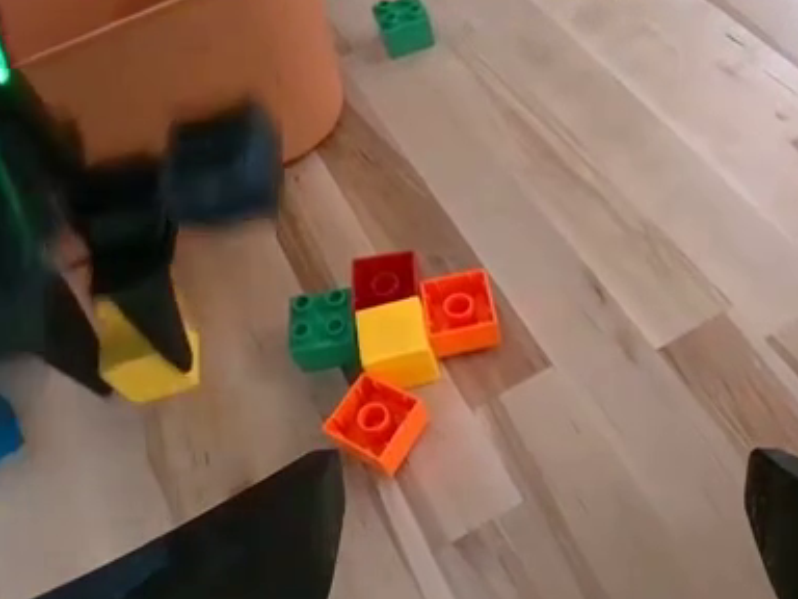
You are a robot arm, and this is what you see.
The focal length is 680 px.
- Do you know how wide the green block near 321,327 is?
- 3.1 cm.
- Measure the yellow block near 400,360 to the green block near 321,327, straight line.
- 4.9 cm.
